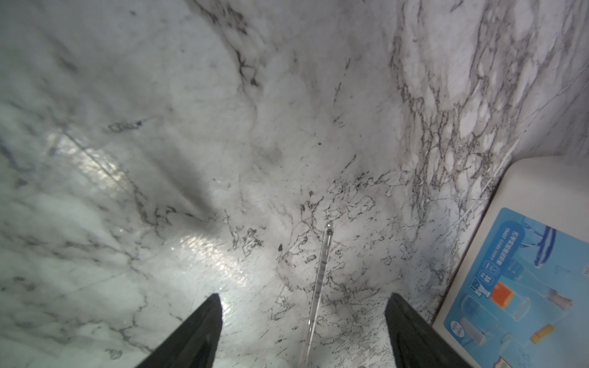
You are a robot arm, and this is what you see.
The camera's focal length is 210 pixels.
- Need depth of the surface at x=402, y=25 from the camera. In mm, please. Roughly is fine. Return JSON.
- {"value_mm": 112}
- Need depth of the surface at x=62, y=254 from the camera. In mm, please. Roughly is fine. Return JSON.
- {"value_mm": 87}
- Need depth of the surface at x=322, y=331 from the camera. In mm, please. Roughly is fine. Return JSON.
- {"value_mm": 197}
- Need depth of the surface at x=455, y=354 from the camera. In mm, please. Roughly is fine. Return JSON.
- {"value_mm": 62}
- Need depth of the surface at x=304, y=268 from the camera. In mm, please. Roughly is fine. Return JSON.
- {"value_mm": 153}
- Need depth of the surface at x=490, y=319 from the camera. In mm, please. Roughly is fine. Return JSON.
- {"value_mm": 237}
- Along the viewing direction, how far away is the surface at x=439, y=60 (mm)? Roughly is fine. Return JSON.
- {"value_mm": 131}
